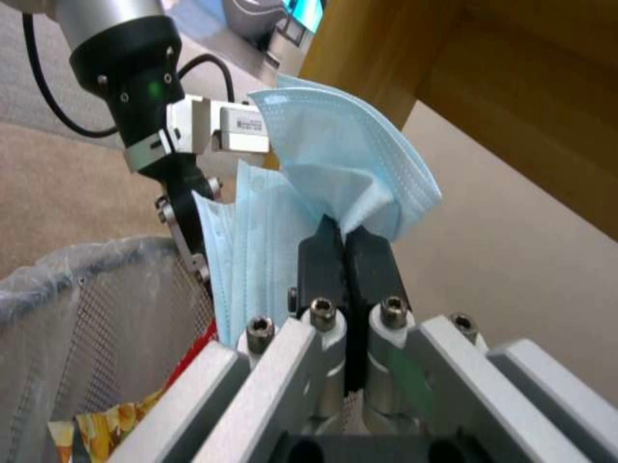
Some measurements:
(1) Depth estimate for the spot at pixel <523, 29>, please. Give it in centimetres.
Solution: Approximately 66.3 cm
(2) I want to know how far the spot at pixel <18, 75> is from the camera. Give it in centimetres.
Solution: Approximately 98.9 cm
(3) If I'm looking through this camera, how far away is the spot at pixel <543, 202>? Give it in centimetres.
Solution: Approximately 88.8 cm
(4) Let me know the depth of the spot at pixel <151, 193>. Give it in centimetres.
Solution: Approximately 95.1 cm
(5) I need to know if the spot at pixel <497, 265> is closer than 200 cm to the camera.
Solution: Yes
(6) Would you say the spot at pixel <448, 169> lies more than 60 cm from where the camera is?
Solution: Yes
